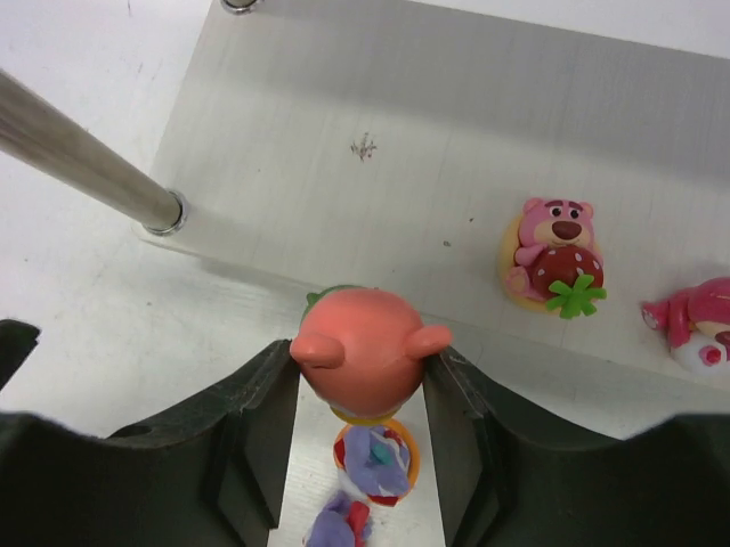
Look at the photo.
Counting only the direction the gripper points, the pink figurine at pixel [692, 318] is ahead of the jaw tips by 0.039 metres.
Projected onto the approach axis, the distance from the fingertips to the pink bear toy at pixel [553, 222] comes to 0.082 metres.
